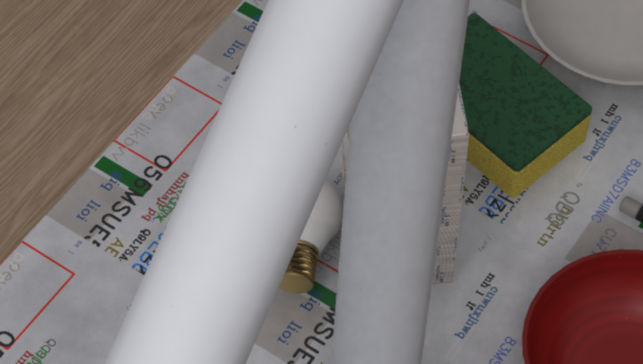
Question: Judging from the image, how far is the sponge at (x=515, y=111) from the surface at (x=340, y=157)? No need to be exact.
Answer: 5 inches

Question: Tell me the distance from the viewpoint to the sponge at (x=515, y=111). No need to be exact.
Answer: 44 inches

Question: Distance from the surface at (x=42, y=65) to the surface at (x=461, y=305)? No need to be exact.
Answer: 52 inches

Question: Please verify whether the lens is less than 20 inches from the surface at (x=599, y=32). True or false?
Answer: False

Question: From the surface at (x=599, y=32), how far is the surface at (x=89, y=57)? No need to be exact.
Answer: 47 inches

